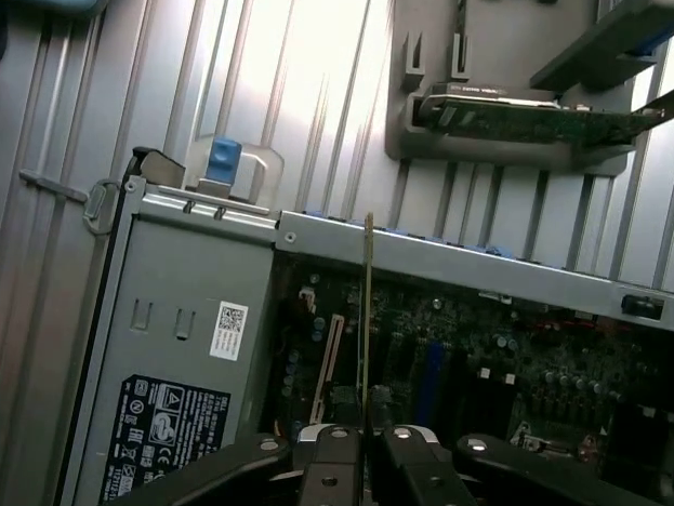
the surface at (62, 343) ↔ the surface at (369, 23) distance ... 0.377 m
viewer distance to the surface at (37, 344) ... 0.354 m
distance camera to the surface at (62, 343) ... 0.354 m
